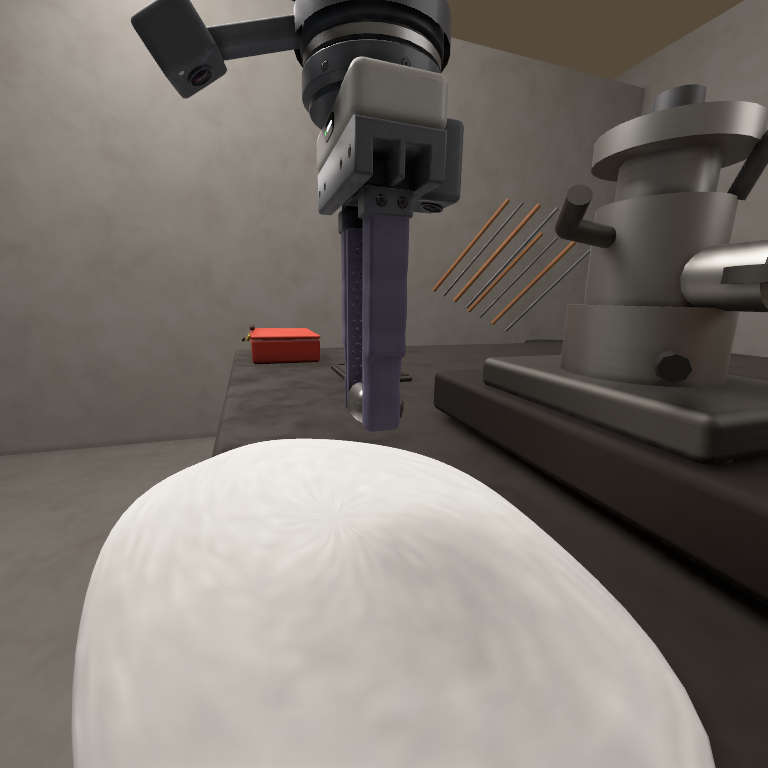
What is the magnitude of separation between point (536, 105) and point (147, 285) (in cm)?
272.4

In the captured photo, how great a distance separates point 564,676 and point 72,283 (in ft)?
8.43

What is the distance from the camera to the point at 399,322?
0.18m

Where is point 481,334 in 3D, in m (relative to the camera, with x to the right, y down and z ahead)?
(0.717, -0.364, 2.842)

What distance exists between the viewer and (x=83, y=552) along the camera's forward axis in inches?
50.97

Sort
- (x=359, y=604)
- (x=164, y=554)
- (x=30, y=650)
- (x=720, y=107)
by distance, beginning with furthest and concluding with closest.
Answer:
(x=30, y=650) → (x=720, y=107) → (x=164, y=554) → (x=359, y=604)

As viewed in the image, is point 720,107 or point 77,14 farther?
point 77,14

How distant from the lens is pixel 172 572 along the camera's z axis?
0.605ft

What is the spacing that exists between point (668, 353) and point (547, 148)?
10.202ft

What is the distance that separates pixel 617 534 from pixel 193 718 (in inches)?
9.79

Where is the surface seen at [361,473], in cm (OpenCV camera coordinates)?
(-1.7, 6.9, 29.8)

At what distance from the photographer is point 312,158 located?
2232mm

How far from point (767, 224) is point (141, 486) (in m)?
3.62

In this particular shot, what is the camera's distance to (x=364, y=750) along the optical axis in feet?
0.37

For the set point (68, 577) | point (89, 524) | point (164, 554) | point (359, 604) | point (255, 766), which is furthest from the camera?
point (89, 524)

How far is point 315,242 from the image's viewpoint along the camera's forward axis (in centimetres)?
233.4

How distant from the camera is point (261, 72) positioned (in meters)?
2.06

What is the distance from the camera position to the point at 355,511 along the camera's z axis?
0.781 feet

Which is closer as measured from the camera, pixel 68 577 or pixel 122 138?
pixel 68 577

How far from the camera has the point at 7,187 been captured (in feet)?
6.01

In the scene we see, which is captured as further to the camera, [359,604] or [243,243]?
[243,243]

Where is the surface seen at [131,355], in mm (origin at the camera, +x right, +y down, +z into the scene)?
(-1400, -158, 2144)

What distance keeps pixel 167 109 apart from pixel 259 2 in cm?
73.6
